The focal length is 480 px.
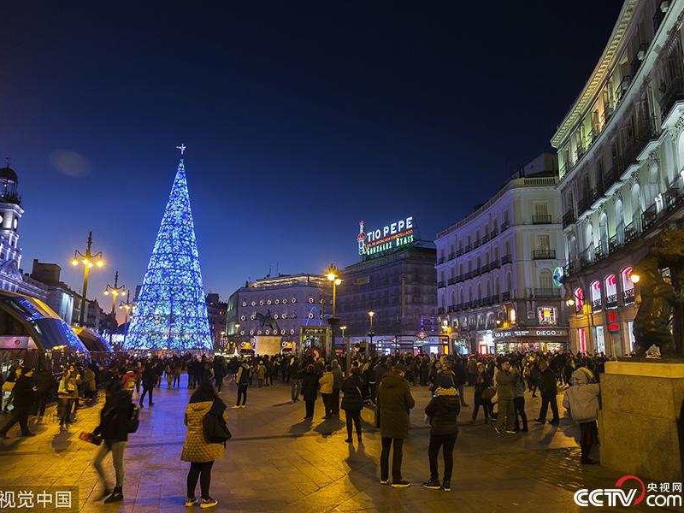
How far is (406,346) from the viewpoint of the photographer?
58910 mm

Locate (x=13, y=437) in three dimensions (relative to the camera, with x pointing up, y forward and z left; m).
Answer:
(-4.11, 11.09, 7.46)

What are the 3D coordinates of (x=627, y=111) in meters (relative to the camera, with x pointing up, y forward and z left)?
(7.99, 26.08, -15.73)

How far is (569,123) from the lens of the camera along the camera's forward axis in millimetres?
36287

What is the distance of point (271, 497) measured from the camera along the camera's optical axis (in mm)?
6295

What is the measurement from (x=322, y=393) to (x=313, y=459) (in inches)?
198

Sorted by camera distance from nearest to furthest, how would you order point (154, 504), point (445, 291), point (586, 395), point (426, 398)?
1. point (154, 504)
2. point (586, 395)
3. point (426, 398)
4. point (445, 291)

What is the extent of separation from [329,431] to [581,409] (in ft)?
19.6

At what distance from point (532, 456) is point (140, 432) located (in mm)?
8705

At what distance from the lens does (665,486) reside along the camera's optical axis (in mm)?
6006

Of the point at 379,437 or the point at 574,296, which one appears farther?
the point at 574,296

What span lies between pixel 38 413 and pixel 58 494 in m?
9.26

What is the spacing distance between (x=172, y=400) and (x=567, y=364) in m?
16.6

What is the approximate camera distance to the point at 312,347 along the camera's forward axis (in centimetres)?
3015

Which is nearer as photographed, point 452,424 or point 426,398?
point 452,424

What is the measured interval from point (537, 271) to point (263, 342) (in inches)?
956

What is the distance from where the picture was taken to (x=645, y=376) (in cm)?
658

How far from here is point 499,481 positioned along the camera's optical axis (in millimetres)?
6843

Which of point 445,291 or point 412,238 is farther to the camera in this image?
point 412,238

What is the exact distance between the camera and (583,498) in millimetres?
5914

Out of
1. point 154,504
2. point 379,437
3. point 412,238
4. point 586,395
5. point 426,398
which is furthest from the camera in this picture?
point 412,238

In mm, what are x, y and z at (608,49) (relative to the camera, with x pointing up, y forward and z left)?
(12224, 27905, -15711)

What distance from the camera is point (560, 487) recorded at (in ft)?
21.2
